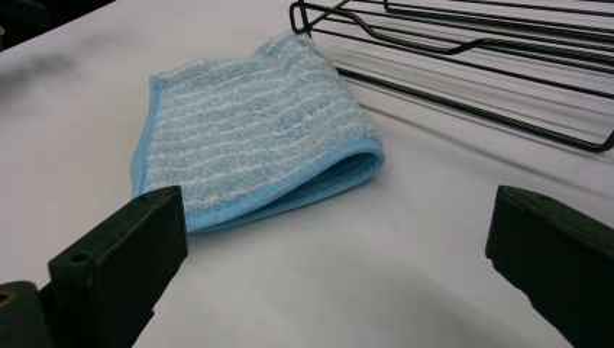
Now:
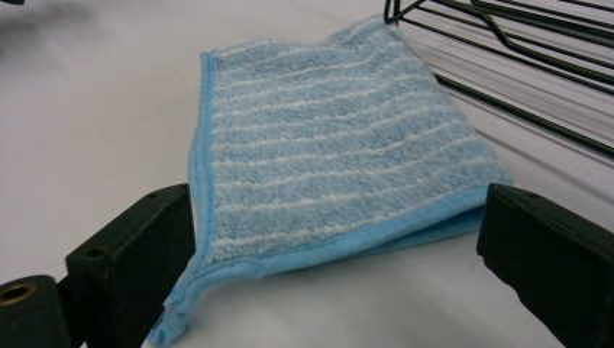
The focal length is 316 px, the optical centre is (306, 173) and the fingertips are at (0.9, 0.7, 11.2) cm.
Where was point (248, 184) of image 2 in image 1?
[175, 169]
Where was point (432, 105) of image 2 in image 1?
[325, 91]
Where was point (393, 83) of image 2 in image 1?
[297, 79]
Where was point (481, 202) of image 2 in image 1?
[347, 155]
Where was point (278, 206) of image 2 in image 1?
[196, 181]
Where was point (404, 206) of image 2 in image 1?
[293, 168]
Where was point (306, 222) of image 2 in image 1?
[216, 190]
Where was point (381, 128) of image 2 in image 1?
[285, 114]
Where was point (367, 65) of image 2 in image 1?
[282, 69]
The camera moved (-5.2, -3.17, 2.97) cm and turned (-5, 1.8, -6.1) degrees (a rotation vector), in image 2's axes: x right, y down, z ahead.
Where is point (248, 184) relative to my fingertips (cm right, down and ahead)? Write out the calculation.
Match in image 1: (175, 169)
Lens distortion: small
Corrected for the turn = (175, 169) rotated by (5, -1.8, 6.1) degrees = (165, 126)
Disparity in x = 165 - 248 = -83 px
Pixels from centre = 165 - 306 = -141 px
Depth = (focal length · move right - pixels from centre · move ahead) / disparity = (316 · (-5.2) - (-141) · 2.97) / (-83) = (-1643.2 - (-418.77)) / (-83) = -1224.43 / (-83) = 14.8 cm
Right of the camera = (x - centre x) · depth / focal length = (248 - 306) · 14.8 / 316 = -2.7 cm
Down from the camera = (y - centre y) · depth / focal length = (184 - 173) · 14.8 / 316 = 0.5 cm
From the fingertips = (right, down, depth) - fingertips = (-2.7, 0.5, 14.8) - (0.9, 0.7, 11.2) = (-3.6, -0.2, 3.6) cm
Between the fingers? no
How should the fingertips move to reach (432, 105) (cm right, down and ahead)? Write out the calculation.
Match in image 1: (325, 91)
Lens distortion: small
Corrected for the turn = (325, 91) rotated by (5, -1.8, 6.1) degrees = (326, 63)
Disparity in x = 326 - 432 = -106 px
Pixels from centre = 326 - 306 = 20 px
Depth = (focal length · move right - pixels from centre · move ahead) / disparity = (316 · (-5.2) - 20 · 2.97) / (-106) = (-1643.2 - 59.4) / (-106) = -1702.6 / (-106) = 16.1 cm
Right of the camera = (x - centre x) · depth / focal length = (432 - 306) · 16.1 / 316 = 6.4 cm
Down from the camera = (y - centre y) · depth / focal length = (105 - 173) · 16.1 / 316 = -3.5 cm
From the fingertips = (right, down, depth) - fingertips = (6.4, -3.5, 16.1) - (0.9, 0.7, 11.2) = (5.5, -4.2, 4.9) cm
Between the fingers? no
